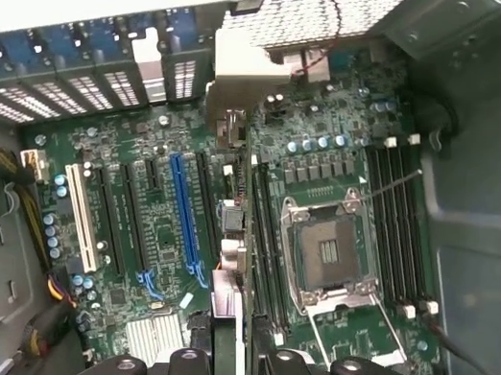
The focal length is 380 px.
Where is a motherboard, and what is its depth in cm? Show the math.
Pixel: (140, 189)
Edges: (68, 282), (424, 210)
Size in pixels = √((424 - 68)² + (282 - 210)²) = 363 px
True size ≈ 30.7 cm
Depth = focal length · true size / size in pixels = 380 · 30.7 / 363 = 32.1 cm
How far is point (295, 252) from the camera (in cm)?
32.0
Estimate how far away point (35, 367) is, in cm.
22.9
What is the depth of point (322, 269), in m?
0.321
